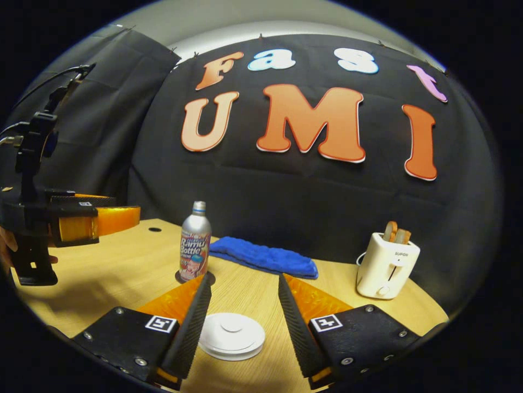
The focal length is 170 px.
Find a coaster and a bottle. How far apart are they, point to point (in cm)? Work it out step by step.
Coaster: pixel (179, 279), depth ≈ 33.6 cm
Bottle: pixel (195, 249), depth ≈ 31.7 cm
Offset in the image plane ≈ 10.6 cm
Depth offset = 33.6 - 31.7 = 1.9 cm
Straight-line distance = √(offset in the image plane² + depth offset²) = √(10.6² + 1.9²) = 10.8 cm
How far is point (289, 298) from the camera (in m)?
0.10
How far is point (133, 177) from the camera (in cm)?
86.8
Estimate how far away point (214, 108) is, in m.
0.67
